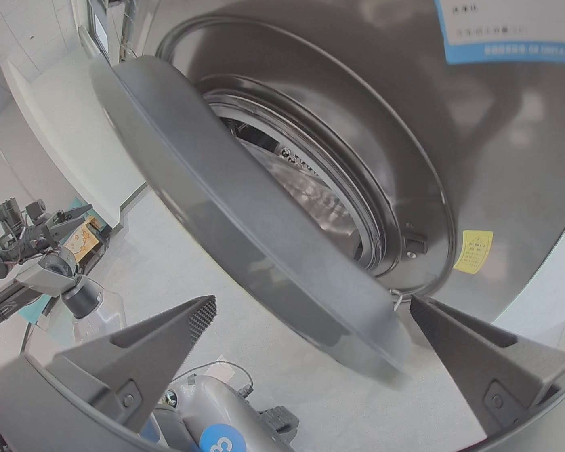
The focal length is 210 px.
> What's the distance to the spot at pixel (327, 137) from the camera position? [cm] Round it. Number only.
12
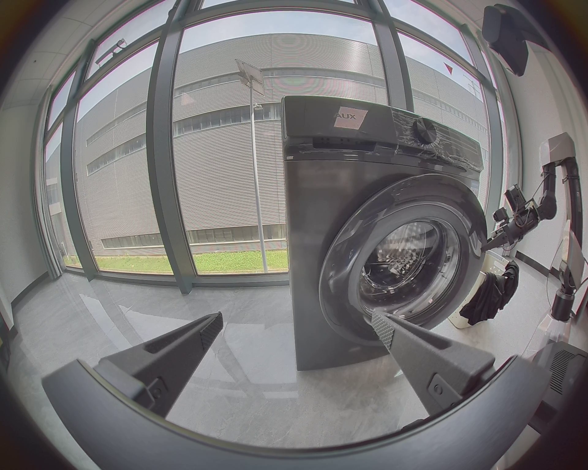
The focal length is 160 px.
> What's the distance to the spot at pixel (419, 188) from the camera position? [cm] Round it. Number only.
26
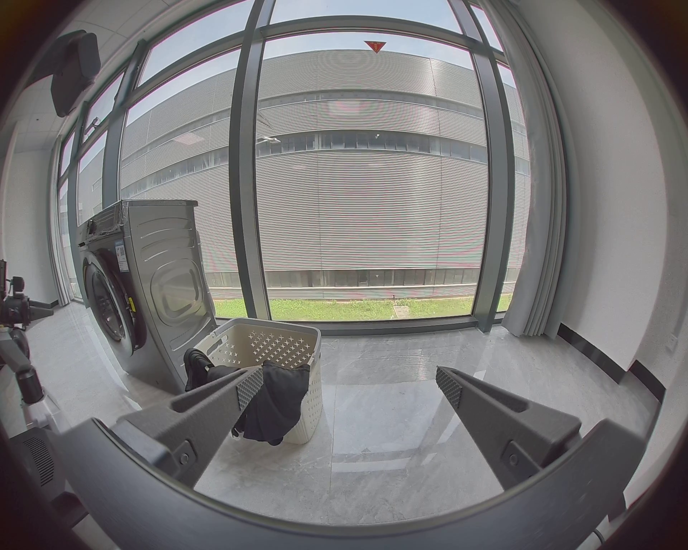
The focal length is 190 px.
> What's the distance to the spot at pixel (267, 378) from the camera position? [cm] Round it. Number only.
36
